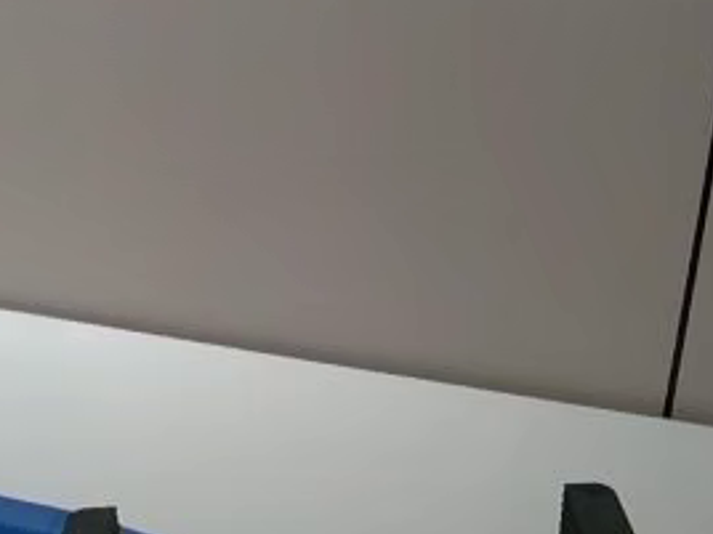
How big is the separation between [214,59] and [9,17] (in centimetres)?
12.7

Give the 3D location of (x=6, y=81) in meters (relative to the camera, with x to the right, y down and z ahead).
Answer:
(-0.206, -0.110, 0.608)

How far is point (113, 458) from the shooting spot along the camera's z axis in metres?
0.524

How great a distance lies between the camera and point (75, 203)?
628 mm

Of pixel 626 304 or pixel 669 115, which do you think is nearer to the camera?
pixel 669 115

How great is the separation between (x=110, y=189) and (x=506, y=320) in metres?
0.244

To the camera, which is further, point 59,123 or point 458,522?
point 59,123

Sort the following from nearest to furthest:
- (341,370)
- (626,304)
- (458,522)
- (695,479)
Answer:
1. (458,522)
2. (695,479)
3. (626,304)
4. (341,370)

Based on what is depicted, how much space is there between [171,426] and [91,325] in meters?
0.129

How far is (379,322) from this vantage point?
0.608m

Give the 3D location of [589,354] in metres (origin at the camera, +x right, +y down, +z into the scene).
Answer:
(0.128, 0.048, 0.583)

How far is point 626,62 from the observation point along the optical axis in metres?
0.517

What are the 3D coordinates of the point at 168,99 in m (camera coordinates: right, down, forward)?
(-0.106, -0.095, 0.587)

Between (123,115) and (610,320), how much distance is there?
0.295m

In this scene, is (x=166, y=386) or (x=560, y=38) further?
(x=166, y=386)

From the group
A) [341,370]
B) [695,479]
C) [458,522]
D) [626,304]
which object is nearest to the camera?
[458,522]

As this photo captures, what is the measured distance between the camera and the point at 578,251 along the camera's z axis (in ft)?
1.838

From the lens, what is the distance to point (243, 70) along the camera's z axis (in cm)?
56.9

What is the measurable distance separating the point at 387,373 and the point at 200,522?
0.546 ft

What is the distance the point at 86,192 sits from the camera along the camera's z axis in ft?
2.045

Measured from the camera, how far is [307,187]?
1.922 ft

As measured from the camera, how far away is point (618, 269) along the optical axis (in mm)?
558

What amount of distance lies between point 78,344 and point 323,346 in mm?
147
